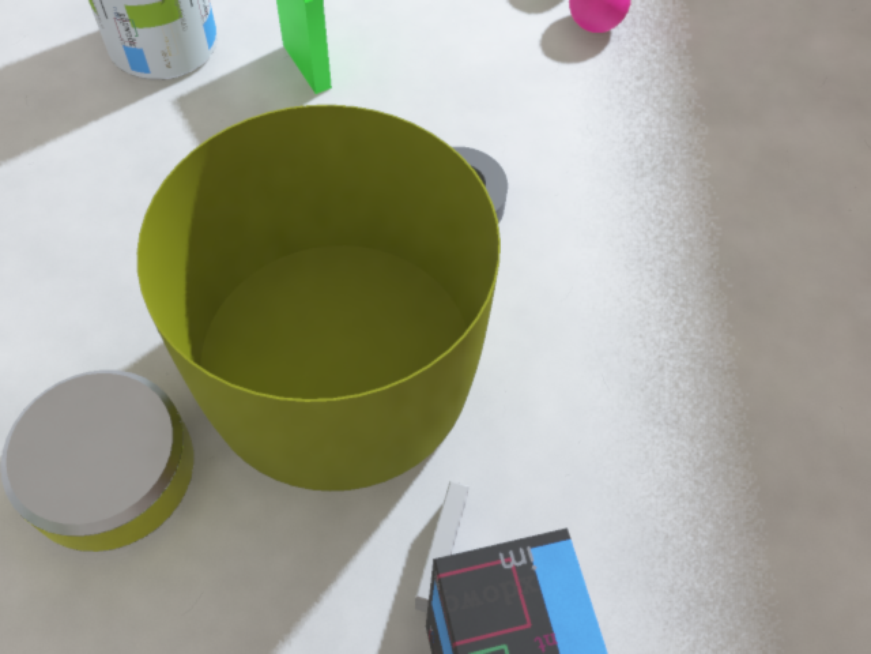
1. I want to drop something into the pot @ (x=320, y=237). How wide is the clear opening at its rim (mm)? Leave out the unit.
155
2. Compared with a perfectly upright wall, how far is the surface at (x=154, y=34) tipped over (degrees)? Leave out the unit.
0
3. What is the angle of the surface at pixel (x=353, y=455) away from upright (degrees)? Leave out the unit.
2
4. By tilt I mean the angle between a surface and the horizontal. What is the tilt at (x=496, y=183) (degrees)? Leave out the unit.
0
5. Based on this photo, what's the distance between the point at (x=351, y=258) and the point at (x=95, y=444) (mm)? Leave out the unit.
174
